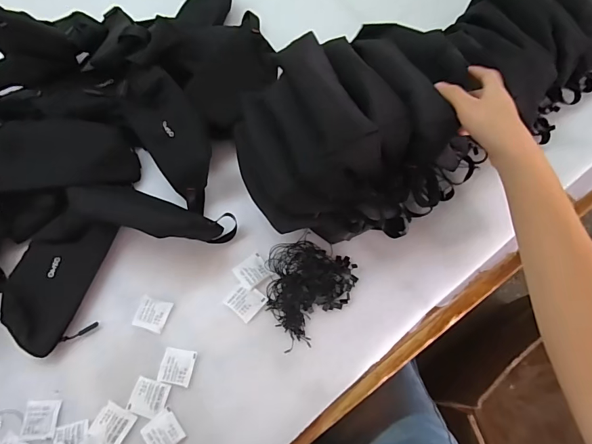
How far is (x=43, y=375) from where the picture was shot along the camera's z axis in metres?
0.457

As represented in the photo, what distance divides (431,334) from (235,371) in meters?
0.243

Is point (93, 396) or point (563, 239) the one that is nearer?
point (563, 239)

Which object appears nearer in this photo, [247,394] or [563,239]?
[563,239]

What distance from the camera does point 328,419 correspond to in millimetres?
436

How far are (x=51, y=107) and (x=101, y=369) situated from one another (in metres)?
0.372

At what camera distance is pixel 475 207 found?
511mm

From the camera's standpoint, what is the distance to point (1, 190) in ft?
1.688

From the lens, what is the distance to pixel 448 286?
48.7 cm

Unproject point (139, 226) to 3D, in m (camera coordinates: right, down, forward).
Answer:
(-0.184, 0.005, 0.447)

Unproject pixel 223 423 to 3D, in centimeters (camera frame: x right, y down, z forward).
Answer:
(-8.2, 22.8, 43.0)

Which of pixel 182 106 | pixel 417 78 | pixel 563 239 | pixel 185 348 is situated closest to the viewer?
pixel 563 239

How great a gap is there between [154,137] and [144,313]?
241mm

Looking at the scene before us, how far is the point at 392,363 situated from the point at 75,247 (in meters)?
0.434

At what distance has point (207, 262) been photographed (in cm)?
51.1

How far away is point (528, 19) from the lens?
0.544 metres

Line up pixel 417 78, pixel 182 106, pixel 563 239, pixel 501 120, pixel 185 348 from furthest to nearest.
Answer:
pixel 182 106
pixel 185 348
pixel 417 78
pixel 501 120
pixel 563 239

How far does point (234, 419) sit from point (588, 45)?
0.688 meters

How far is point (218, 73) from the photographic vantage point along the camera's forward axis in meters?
0.552

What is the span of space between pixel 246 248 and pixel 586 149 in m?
0.513

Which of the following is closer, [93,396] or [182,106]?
[93,396]

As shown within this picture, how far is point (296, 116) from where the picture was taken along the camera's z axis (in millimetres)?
414

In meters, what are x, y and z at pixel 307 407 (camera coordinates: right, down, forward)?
(0.013, 0.213, 0.437)
